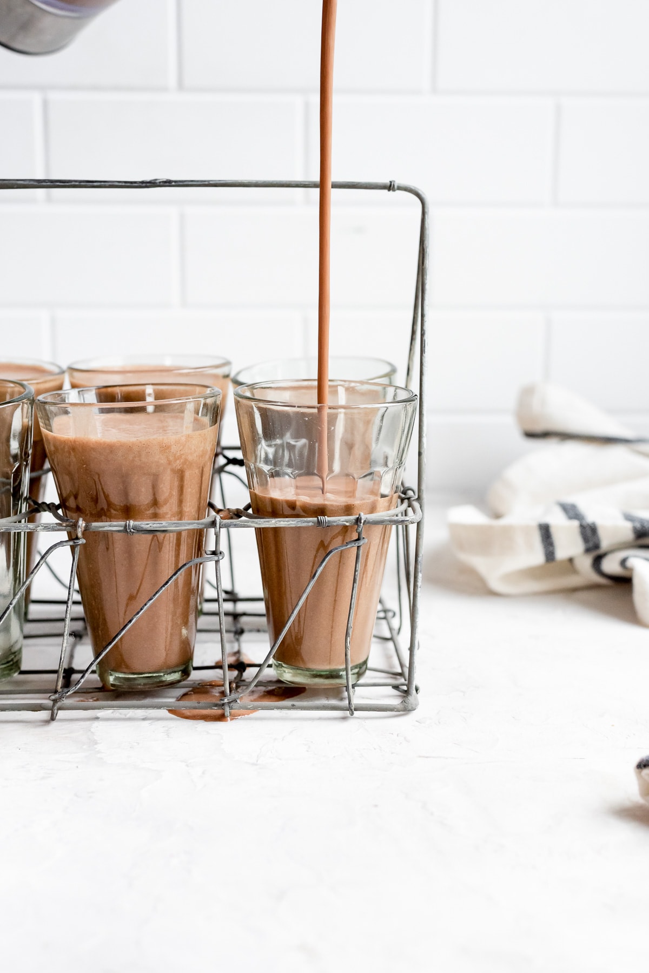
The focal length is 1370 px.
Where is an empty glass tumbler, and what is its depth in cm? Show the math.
Pixel: (310, 370)
Endpoints: (232, 376), (396, 369)
Apparent size = √((396 - 232)² + (376 - 369)²) = 164 px
Actual size ≈ 6.8 cm
Depth = focal length × actual size / apparent size = 1370 × 6.8 / 164 = 56.8 cm
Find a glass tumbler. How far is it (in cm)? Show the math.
Pixel: (316, 494)
Endpoints: (319, 681), (331, 383)
Apparent size = √((331 - 319)² + (681 - 383)²) = 298 px
Actual size ≈ 11.0 cm
Depth = focal length × actual size / apparent size = 1370 × 11.0 / 298 = 50.6 cm
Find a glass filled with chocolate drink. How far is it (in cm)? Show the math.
Pixel: (136, 486)
Endpoints: (125, 385), (148, 688)
Apparent size = √((148 - 125)² + (688 - 385)²) = 304 px
Actual size ≈ 11.1 cm
Depth = focal length × actual size / apparent size = 1370 × 11.1 / 304 = 50.0 cm
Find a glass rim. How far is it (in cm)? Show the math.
Pixel: (127, 405)
Endpoints: (36, 399), (221, 391)
Apparent size = √((221 - 36)² + (399 - 391)²) = 185 px
Actual size ≈ 6.8 cm
Depth = focal length × actual size / apparent size = 1370 × 6.8 / 185 = 50.4 cm
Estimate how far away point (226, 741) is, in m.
0.484
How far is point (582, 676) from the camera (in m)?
0.547
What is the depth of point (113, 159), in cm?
80.3
